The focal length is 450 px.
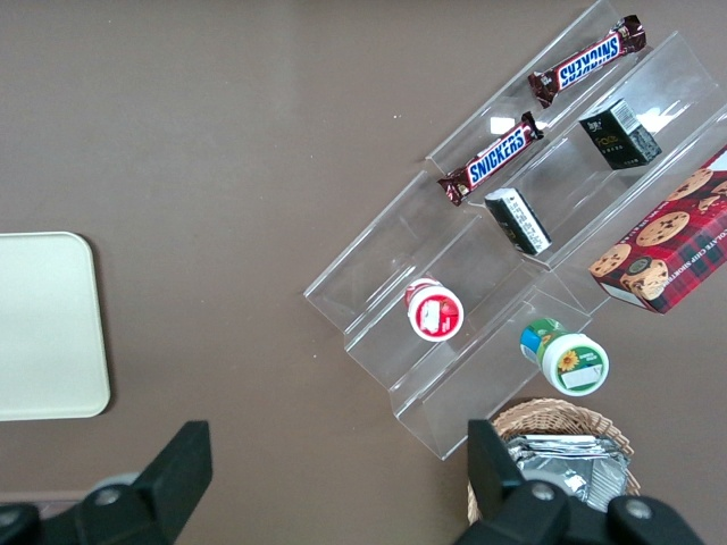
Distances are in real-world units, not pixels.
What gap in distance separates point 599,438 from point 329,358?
367 millimetres

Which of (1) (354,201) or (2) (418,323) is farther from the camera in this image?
(1) (354,201)

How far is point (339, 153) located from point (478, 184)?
0.191 m

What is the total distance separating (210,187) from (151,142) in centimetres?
9.2

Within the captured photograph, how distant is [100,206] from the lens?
58.9 centimetres

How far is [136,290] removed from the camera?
606 millimetres

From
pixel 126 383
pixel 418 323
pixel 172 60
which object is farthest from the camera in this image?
pixel 126 383

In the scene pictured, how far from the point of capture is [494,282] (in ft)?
2.007

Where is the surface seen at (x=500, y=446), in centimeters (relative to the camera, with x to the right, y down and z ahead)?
(3.5, 4.8, 12.2)

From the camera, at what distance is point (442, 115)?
0.585m

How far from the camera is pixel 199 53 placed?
1.863 ft

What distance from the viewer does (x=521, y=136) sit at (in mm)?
491

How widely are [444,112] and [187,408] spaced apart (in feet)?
1.740

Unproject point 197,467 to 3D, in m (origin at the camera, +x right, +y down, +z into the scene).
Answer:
(-0.049, 0.056, 0.127)

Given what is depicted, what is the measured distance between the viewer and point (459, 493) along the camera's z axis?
66.4 cm

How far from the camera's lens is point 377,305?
605 mm

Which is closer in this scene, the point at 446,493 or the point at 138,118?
the point at 138,118

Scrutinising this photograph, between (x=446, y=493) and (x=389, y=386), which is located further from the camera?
(x=446, y=493)

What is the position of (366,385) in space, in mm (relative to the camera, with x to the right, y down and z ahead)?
(-6, 164, 633)

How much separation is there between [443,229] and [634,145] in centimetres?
23.9

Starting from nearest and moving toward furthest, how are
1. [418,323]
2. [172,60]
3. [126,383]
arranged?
[418,323] < [172,60] < [126,383]

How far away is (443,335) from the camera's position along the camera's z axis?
0.412 meters

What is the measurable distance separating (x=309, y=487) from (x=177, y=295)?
33.0 centimetres
